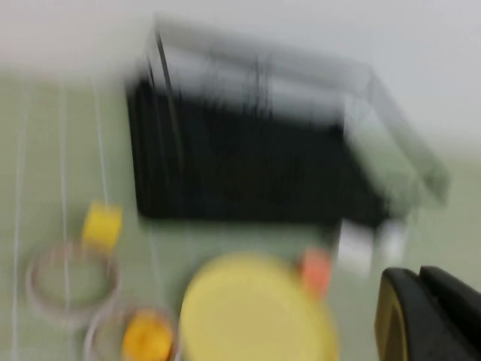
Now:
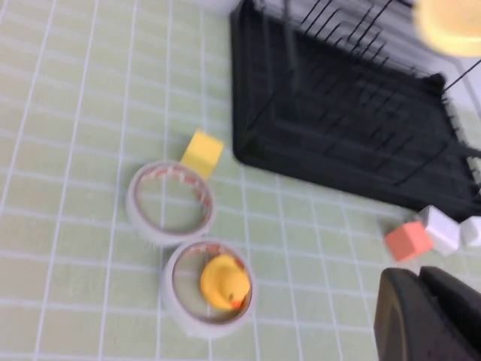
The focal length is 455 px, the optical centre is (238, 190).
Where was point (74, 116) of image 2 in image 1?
out of view
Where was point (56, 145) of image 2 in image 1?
out of view
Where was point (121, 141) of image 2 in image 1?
[15, 224]
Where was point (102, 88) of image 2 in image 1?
out of view
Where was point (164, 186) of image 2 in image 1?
[66, 262]
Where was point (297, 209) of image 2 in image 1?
[211, 253]
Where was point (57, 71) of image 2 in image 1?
out of view
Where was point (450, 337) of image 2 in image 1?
on the gripper
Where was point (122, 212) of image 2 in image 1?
[23, 301]
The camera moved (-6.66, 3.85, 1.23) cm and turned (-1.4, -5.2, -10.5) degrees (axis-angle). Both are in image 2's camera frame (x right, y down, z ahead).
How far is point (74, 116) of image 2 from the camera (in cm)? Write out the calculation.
Match in image 1: out of view, so can't triangulate
Estimated depth ≈ 48.6 cm
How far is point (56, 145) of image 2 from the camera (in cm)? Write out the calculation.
Match in image 1: out of view, so can't triangulate
Estimated depth ≈ 45.7 cm
